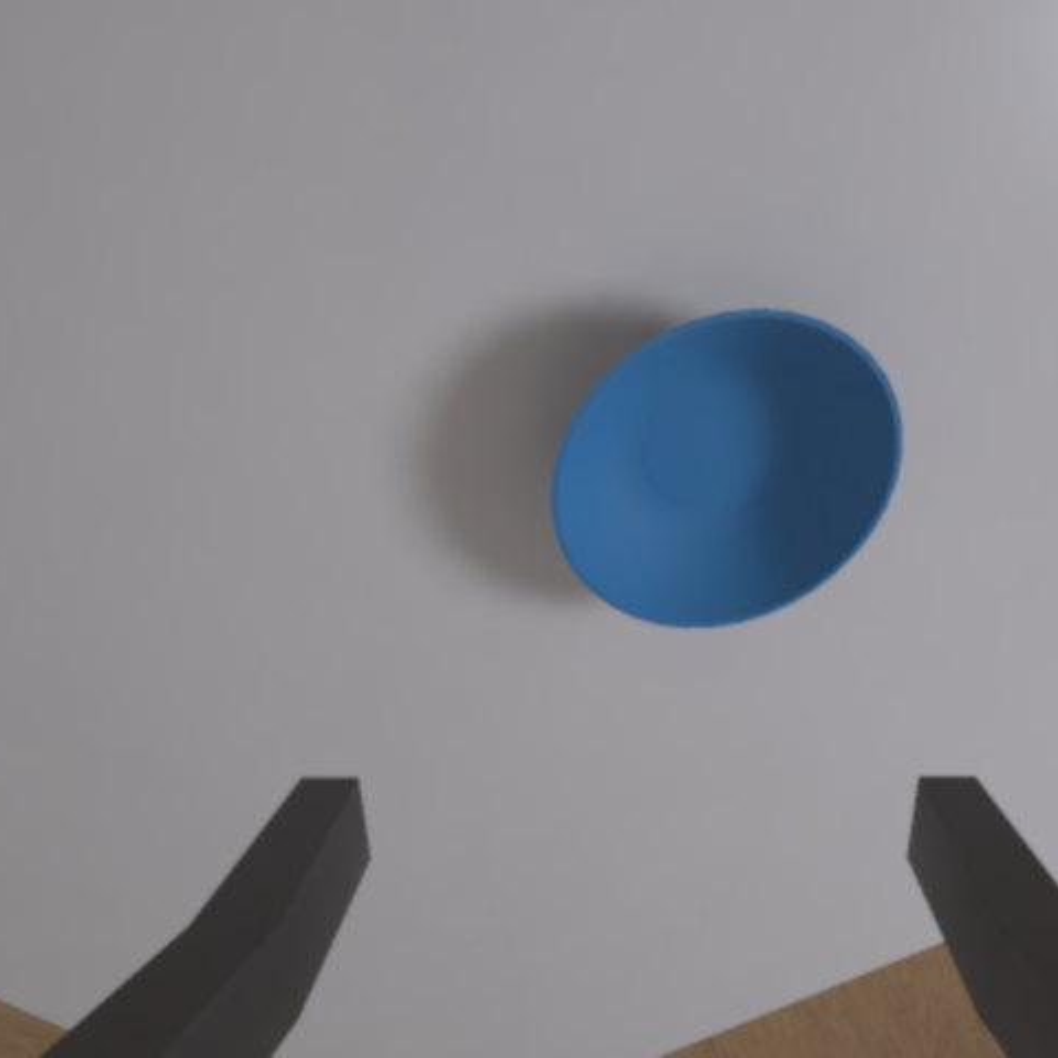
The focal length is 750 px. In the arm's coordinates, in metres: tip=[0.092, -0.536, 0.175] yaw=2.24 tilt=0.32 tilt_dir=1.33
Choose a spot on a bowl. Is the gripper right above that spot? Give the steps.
Bowl: pixel (726, 468)
Spot straight below the gripper: (529, 346)
Error right in the image ≈ 0.087 m
Error up in the image ≈ -0.064 m
Image right, in the arm's axes = (cos(yaw), sin(yaw)) = (cos(2.24), sin(2.24)) = (-0.620, 0.784)
Image up, in the arm's axes = (-sin(yaw), cos(yaw)) = (-0.784, -0.620)
Move = error right · image right + error up · image up = 0.087 · (-0.620, 0.784) + (-0.064) · (-0.784, -0.620) = (-0.004, 0.108) m
Target = tip + move = (0.092, -0.536) + (-0.004, 0.108) = (0.088, -0.428) m
Length of the move = √((-0.004)² + 0.108²) = 0.108 m
Lined up (within 0.02 m)? 0.108 ≥ 0.02, so no
